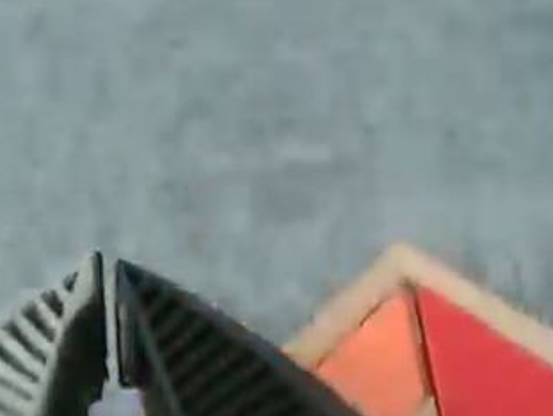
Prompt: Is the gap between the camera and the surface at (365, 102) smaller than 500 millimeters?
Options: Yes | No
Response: Yes

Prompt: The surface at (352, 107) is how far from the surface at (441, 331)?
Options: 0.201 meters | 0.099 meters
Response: 0.099 meters

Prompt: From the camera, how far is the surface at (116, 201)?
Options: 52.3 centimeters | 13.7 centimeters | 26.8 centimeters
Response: 26.8 centimeters

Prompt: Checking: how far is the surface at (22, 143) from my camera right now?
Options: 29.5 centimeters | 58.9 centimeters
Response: 29.5 centimeters

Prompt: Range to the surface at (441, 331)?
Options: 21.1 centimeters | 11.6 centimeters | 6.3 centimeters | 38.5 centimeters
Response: 21.1 centimeters

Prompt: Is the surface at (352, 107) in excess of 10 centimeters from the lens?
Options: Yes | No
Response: Yes

